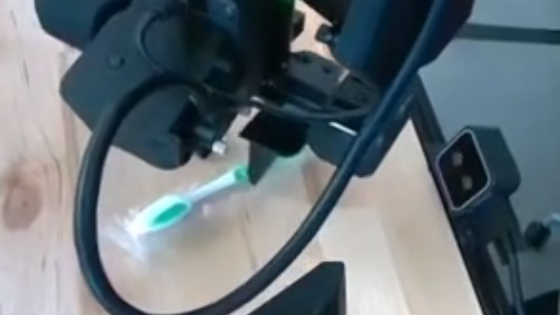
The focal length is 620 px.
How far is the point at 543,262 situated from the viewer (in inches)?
59.55

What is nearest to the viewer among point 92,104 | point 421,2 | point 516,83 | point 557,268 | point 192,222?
point 421,2

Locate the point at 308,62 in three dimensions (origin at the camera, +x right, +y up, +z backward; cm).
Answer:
(1.5, 4.7, -31.1)

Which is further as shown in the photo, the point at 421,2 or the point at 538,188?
the point at 538,188

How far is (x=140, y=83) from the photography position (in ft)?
0.852

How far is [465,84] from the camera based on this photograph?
1768 mm

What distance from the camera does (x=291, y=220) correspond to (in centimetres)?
37.8

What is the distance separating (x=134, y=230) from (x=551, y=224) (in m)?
1.429

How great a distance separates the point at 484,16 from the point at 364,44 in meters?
1.935

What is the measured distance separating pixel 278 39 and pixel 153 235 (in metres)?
0.137

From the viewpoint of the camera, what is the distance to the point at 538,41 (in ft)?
6.529

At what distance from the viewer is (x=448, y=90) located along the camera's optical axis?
5.679 feet

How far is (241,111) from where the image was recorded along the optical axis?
0.938 feet

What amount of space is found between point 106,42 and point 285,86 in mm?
78

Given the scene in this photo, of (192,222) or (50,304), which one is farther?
(192,222)

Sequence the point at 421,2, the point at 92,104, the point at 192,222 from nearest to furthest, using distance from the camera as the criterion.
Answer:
the point at 421,2 → the point at 92,104 → the point at 192,222

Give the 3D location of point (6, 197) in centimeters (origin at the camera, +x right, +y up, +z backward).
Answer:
(-13.6, -2.1, -34.6)

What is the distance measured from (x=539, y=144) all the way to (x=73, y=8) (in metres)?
1.659

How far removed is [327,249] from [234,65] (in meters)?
0.148

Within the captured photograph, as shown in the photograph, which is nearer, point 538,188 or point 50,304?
point 50,304

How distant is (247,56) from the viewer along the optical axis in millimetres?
269

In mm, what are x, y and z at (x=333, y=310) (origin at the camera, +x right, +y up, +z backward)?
(8, -22, -89)

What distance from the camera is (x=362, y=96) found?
29.5 cm
